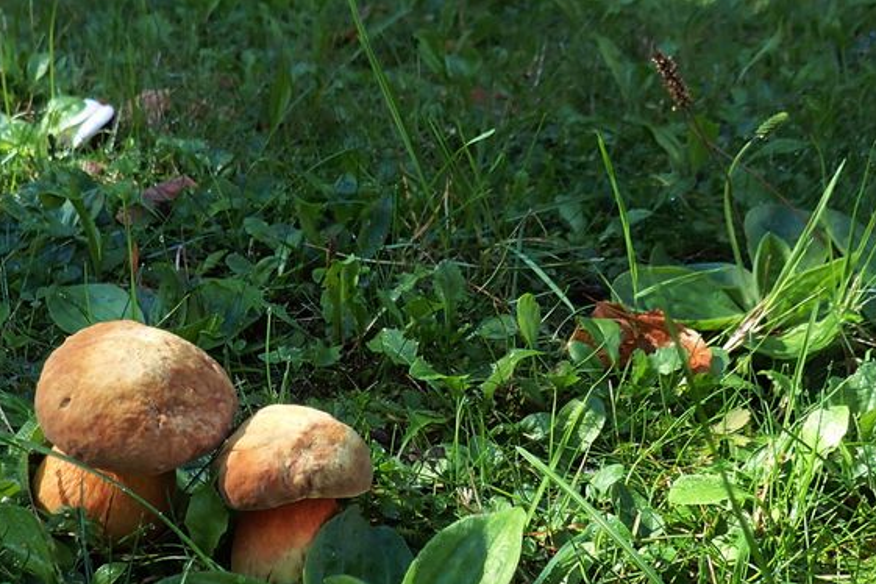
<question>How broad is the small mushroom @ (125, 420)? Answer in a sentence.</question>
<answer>Edge to edge, the small mushroom @ (125, 420) spans 6.3 centimetres.</answer>
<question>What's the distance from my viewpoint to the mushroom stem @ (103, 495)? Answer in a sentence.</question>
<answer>The mushroom stem @ (103, 495) has a depth from the camera of 40.9 centimetres.</answer>
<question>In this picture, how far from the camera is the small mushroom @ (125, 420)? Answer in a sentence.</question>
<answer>As far as I can tell, the small mushroom @ (125, 420) is 38.2 centimetres from the camera.</answer>
